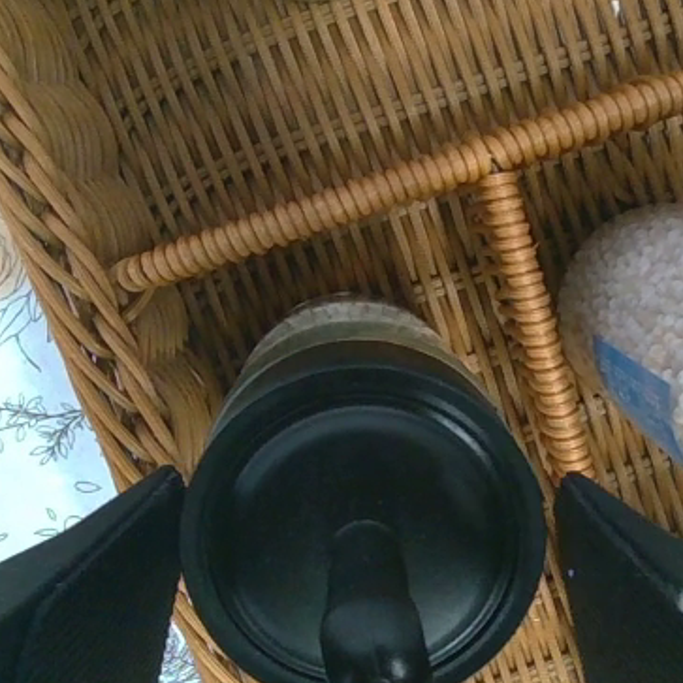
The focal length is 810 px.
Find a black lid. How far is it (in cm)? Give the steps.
Location: (362, 480)
Endpoints: (206, 455), (527, 603)
Span in pixels = sqrt((527 - 206)**2 + (603 - 455)**2) = 353 px
Real span ~ 5.8 cm
Distance = focal length * real span / span in pixels = 810 * 5.8 / 353 = 13.3 cm
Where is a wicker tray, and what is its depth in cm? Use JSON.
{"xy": [256, 151], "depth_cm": 22.8}
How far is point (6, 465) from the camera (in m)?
0.253
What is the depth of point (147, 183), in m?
0.226
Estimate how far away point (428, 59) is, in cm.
22.4
